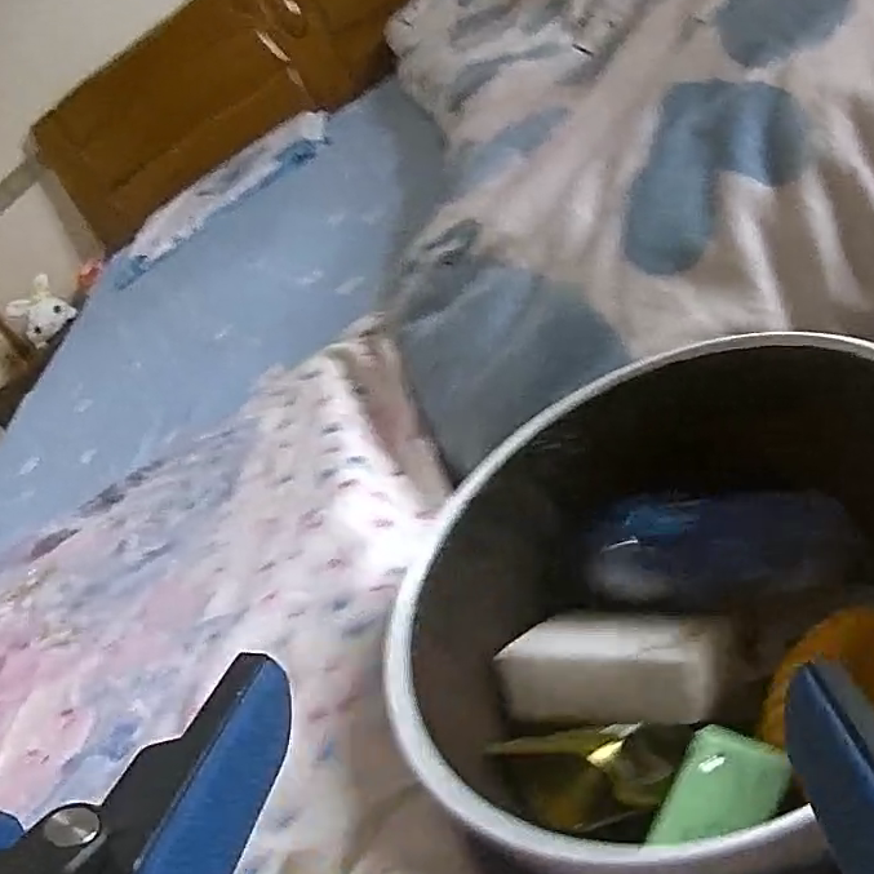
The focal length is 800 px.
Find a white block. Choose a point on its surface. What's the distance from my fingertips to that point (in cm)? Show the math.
Where the fingertips would meet: at (538, 673), depth ≈ 12.9 cm
White block: at (619, 664), depth ≈ 27.4 cm
Forward = object depth - fingertip depth = 27.4 - 12.9 = 14.5 cm
Right of the fingertips ≈ 3.0 cm
Down from the fingertips ≈ 3.8 cm
Total distance = sqrt(forward^2 + right^2 + down^2) = sqrt(14.5^2 + 3.0^2 + 3.8^2) = 15.3 cm
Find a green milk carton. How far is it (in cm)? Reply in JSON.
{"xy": [719, 780], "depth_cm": 21.3}
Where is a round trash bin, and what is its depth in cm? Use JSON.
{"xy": [430, 730], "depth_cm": 23.4}
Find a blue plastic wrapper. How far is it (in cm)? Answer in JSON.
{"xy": [709, 541], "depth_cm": 28.7}
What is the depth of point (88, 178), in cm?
212.6
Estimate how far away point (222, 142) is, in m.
2.149
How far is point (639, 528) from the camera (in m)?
0.295
